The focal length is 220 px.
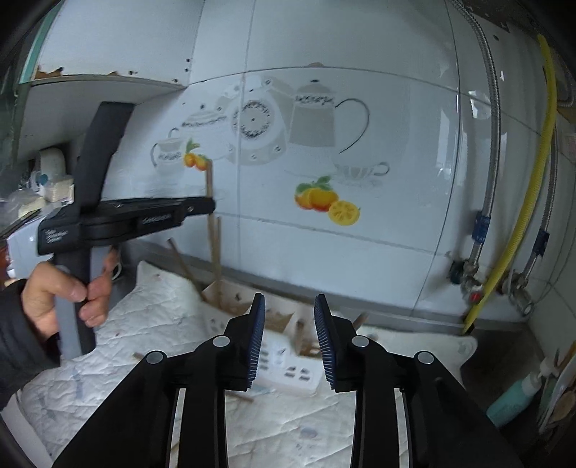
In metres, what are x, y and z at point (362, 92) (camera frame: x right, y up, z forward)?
(0.103, 0.208, 0.238)

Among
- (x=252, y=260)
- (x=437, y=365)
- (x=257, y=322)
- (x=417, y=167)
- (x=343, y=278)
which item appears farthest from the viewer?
(x=252, y=260)

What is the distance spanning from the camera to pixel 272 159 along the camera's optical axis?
0.319 meters

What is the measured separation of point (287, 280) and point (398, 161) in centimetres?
27.0

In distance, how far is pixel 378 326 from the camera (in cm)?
33.5

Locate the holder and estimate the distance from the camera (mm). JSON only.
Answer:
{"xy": [288, 371], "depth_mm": 276}

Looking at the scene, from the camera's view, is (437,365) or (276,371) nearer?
(437,365)

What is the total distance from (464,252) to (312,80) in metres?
0.345

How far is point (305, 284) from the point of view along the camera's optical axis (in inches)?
15.16

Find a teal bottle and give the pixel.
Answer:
(515, 396)

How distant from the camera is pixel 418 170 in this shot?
25.4 cm

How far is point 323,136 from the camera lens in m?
0.282

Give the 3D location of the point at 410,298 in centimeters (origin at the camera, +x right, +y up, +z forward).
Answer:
(20.9, -9.2, 32.7)

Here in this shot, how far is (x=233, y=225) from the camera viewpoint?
388mm

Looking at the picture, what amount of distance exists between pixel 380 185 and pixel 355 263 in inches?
5.04

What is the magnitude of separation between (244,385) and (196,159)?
39.4 centimetres

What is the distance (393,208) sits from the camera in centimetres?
28.8

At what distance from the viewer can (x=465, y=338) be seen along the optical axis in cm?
27.3

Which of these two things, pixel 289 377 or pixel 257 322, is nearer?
pixel 257 322
